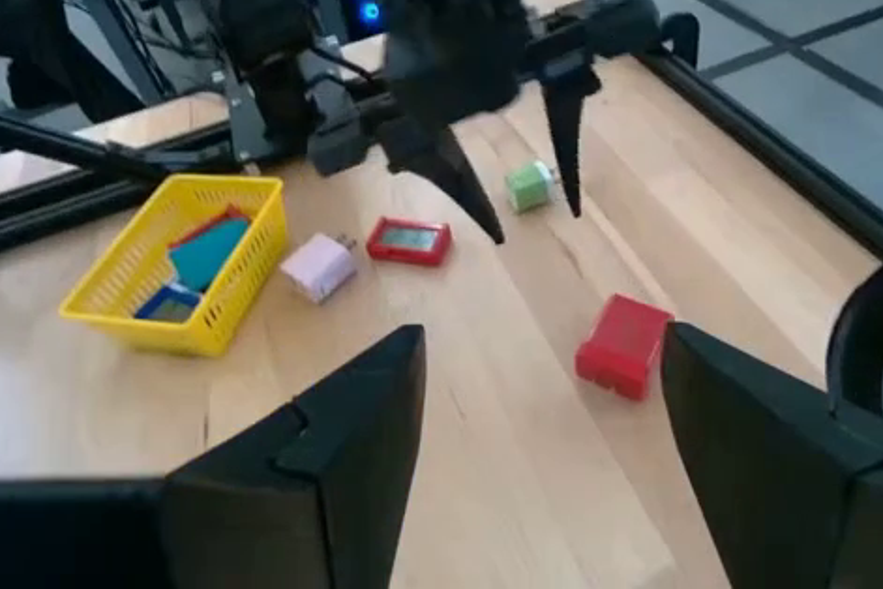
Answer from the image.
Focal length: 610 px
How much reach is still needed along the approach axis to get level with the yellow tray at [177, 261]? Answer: 341 mm from the fingertips.
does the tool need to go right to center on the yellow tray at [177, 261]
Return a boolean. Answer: False
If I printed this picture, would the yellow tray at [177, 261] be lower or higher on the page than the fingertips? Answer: The yellow tray at [177, 261] is higher in the picture.
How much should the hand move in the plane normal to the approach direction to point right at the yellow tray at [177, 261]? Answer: It's 256 mm to the left and 121 mm down in the gripper's frame.
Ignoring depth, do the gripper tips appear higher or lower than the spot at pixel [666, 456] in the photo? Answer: In the photo, the gripper tips appear higher than the spot at pixel [666, 456].
